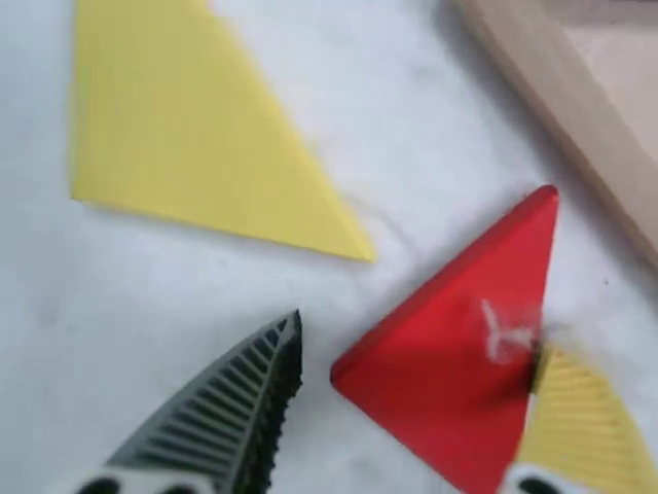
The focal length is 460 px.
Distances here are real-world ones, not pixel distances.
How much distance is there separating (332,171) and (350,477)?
0.298 ft

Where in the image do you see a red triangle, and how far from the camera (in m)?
(451, 391), 0.117 m

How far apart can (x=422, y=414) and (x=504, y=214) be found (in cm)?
5.4

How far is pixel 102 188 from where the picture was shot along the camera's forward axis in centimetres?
10.3

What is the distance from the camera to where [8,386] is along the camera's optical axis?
13.0 cm

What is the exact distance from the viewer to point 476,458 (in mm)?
126

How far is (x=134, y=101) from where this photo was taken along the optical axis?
0.097 metres

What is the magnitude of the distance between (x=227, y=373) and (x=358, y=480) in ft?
0.211

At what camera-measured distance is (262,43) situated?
0.322 ft

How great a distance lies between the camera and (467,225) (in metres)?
0.110

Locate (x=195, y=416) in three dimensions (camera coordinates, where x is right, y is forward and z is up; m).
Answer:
(-0.025, 0.089, -0.032)

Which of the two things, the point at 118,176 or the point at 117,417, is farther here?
the point at 117,417

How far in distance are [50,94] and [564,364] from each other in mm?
130

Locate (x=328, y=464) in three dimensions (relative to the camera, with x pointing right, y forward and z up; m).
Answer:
(0.000, 0.136, -0.063)

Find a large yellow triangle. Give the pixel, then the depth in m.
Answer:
(185, 144), 0.099 m

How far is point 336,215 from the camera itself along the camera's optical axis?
3.98 inches

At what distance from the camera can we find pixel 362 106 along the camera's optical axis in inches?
4.00

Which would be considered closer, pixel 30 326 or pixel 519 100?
pixel 519 100
